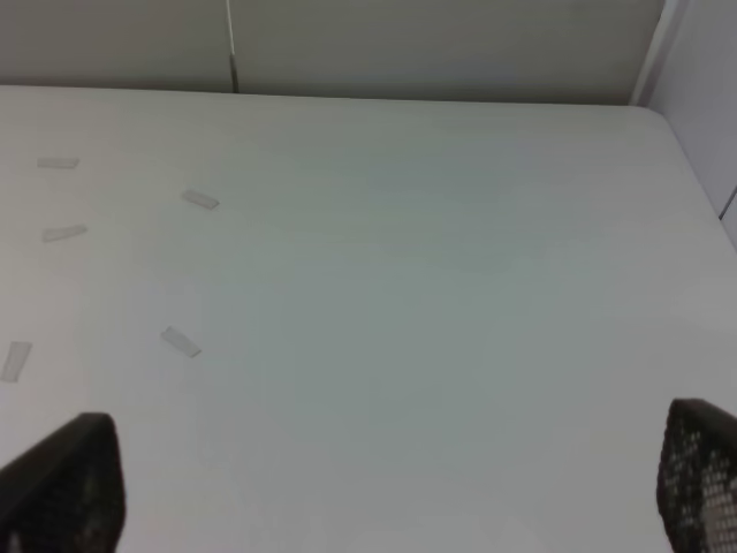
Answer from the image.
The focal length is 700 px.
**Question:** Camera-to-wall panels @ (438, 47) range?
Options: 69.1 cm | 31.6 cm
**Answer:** 69.1 cm

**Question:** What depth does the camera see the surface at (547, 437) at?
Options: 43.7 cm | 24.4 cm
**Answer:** 43.7 cm

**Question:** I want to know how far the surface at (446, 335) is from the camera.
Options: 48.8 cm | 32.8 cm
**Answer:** 48.8 cm

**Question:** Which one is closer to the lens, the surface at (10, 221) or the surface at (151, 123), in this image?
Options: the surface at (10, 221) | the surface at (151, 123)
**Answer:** the surface at (10, 221)

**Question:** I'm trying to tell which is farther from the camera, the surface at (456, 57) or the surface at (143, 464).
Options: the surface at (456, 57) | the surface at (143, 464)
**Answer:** the surface at (456, 57)

